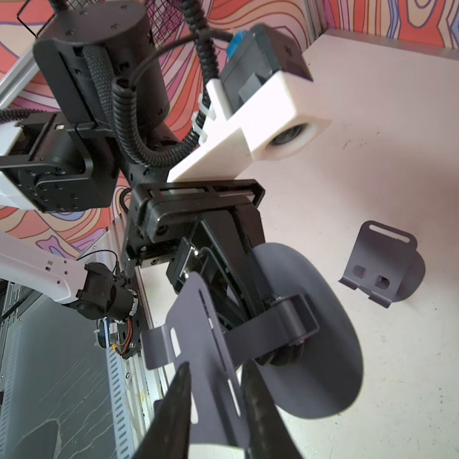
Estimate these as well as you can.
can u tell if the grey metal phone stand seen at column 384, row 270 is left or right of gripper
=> Right
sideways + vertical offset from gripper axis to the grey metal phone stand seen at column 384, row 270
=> Right by 19.9 cm / down by 9.2 cm
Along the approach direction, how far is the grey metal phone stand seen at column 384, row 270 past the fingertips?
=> 19.5 cm
